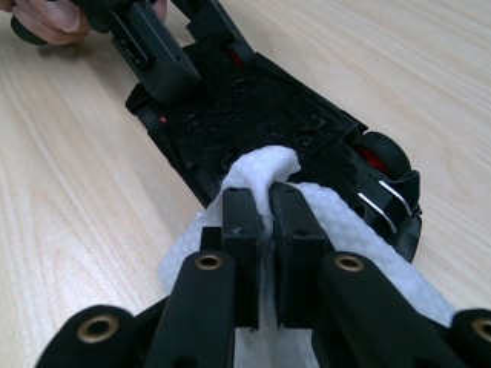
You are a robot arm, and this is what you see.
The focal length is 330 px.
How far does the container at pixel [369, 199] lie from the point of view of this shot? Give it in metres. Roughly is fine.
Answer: The camera can't see the container from here.
